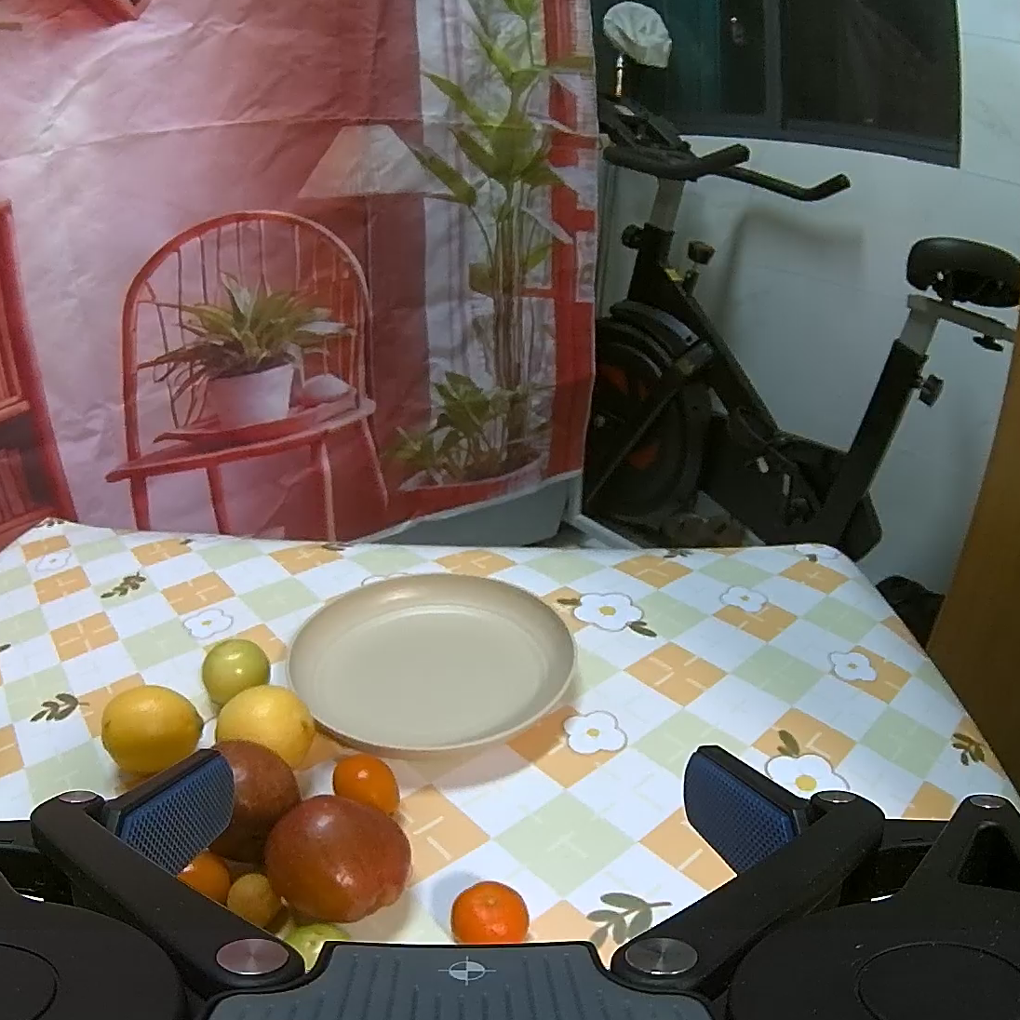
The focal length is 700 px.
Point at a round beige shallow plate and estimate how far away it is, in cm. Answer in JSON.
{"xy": [409, 664], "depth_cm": 50.0}
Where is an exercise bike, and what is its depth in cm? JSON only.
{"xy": [684, 436], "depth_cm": 137.7}
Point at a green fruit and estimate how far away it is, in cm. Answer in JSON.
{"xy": [234, 664], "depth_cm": 45.1}
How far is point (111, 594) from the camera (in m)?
0.598
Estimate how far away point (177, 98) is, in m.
0.738
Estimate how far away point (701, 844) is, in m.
0.355
